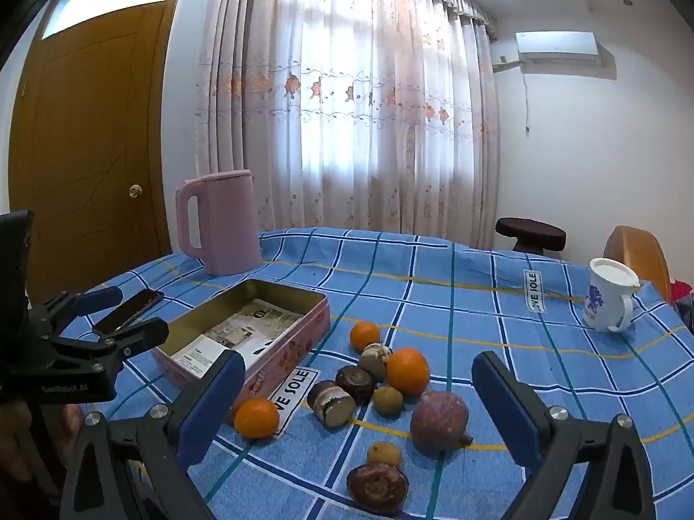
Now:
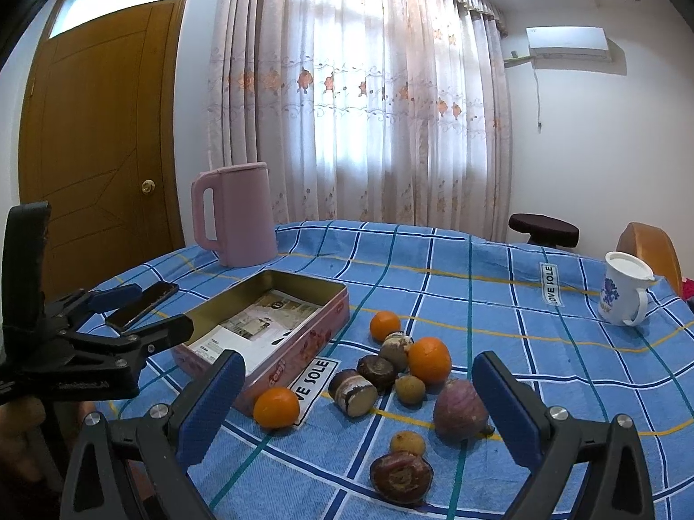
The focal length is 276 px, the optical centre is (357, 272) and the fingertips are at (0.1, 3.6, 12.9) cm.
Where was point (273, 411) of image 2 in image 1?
[253, 422]
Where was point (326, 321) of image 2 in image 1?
[306, 330]
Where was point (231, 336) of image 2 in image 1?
[214, 345]
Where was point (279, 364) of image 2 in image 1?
[259, 375]
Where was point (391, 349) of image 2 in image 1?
[369, 360]
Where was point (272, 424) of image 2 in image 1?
[252, 434]
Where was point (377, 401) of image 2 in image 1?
[356, 412]
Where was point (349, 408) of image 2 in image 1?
[326, 419]
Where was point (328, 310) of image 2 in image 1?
[308, 320]
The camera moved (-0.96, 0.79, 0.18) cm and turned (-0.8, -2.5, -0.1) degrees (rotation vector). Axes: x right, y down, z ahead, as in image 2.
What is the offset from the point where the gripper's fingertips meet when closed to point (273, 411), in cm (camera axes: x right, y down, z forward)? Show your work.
Same point in image 1: (253, 422)
Lens distortion: too large to triangulate
Depth ≈ 19.4 cm
Right of the camera ≈ -6.7 cm
Down from the camera ≈ 11.1 cm
From the fingertips = (right, down, depth) − fingertips = (-6.7, 11.1, 19.4) − (0.1, 3.6, 12.9) = (-6.8, 7.5, 6.5) cm
Would the fingertips close on that exact spot? no
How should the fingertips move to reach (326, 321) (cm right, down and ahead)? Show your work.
Same point in image 1: (306, 330)
Lens distortion: small
Without the rotation = (306, 330) rotated by (0.8, 2.5, 0.1) degrees = (318, 326)
Parallax in x = 318 − 326 = -8 px, too small to triangulate
Depth ≈ 31.2 cm
Right of the camera = (x − centre x) × depth ÷ focal length = (326 − 357) × 31.2 ÷ 276 = -3.5 cm
Down from the camera = (y − centre y) × depth ÷ focal length = (321 − 272) × 31.2 ÷ 276 = 5.5 cm
From the fingertips = (right, down, depth) − fingertips = (-3.5, 5.5, 31.2) − (0.1, 3.6, 12.9) = (-3.6, 1.9, 18.3) cm
Would the fingertips close on that exact spot? no
